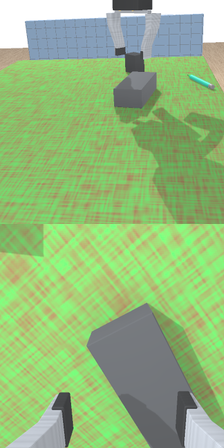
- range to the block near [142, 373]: 17 cm
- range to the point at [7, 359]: 21 cm
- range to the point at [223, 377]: 21 cm
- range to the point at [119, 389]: 17 cm
